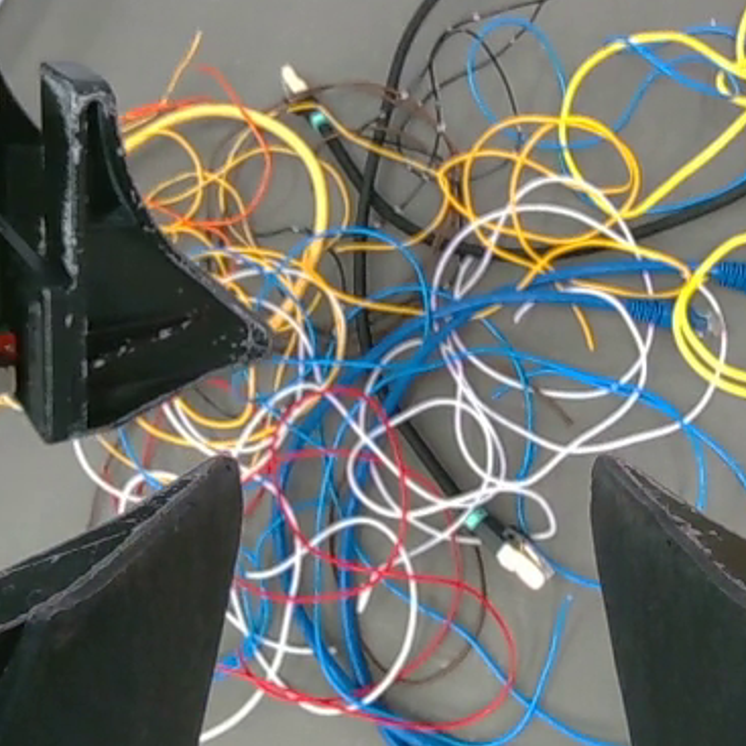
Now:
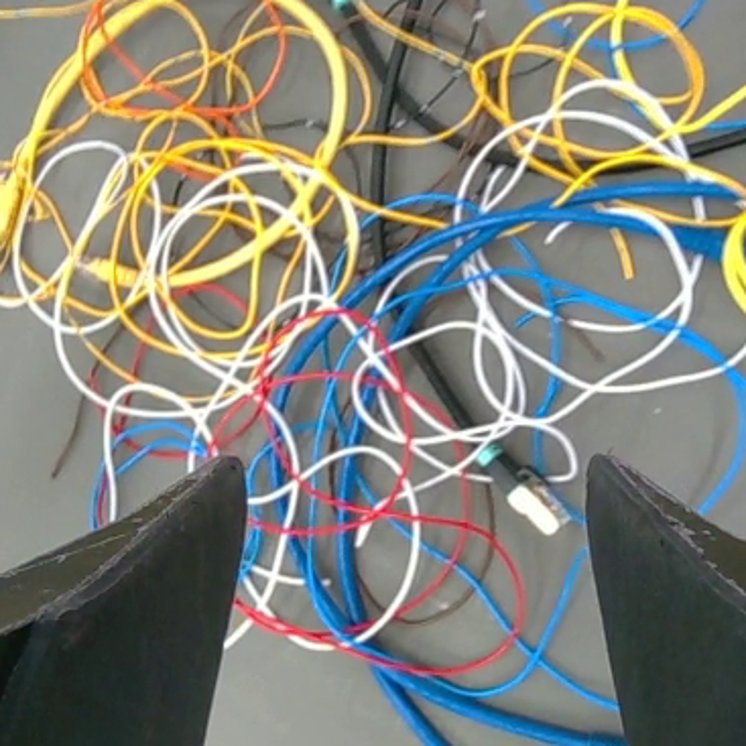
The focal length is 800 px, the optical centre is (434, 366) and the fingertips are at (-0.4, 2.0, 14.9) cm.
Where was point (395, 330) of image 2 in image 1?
[383, 410]
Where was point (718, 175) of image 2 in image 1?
[660, 253]
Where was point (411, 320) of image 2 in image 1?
[397, 400]
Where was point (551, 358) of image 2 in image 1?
[527, 426]
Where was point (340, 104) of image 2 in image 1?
[322, 211]
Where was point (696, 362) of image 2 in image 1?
[656, 420]
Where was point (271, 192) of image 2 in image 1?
[264, 293]
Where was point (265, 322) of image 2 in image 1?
[263, 410]
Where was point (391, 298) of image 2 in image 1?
[378, 380]
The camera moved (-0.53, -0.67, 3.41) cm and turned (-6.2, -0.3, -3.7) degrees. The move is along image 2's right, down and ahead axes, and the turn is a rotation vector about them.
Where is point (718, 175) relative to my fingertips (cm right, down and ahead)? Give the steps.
Match in image 1: (660, 253)
Lens distortion: small
Without the rotation = (660, 253) rotated by (6.2, 0.3, 3.7) degrees = (679, 178)
Shift in x = 679 - 718 = -39 px
Pixels from centre = 679 - 434 = 245 px
Depth = (focal length * move right - pixels from centre * move ahead) / shift = (800 * (-0.53) - 245 * 3.41) / (-39) = (-424 - 835.45) / (-39) = -1259.45 / (-39) = 32.3 cm
Right of the camera ≈ 11.6 cm
Down from the camera ≈ -7.8 cm
From the fingertips = (right, down, depth) - fingertips = (11.6, -7.8, 32.3) - (-0.4, 2.0, 14.9) = (12.0, -9.8, 17.4) cm
Between the fingers? no
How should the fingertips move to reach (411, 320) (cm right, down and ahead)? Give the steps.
Match in image 1: (397, 400)
Lens distortion: small
Without the rotation = (397, 400) rotated by (6.2, 0.3, 3.7) degrees = (402, 311)
Shift in x = 402 - 411 = -9 px, too small to triangulate
Depth ≈ 34.5 cm
Right of the camera = (x - centre x) * depth / focal length = (411 - 434) * 34.5 / 800 = -1.0 cm
Down from the camera = (y - centre y) * depth / focal length = (320 - 366) * 34.5 / 800 = -2.0 cm
From the fingertips = (right, down, depth) - fingertips = (-1.0, -2.0, 34.5) - (-0.4, 2.0, 14.9) = (-0.6, -4.0, 19.6) cm
Between the fingers? no
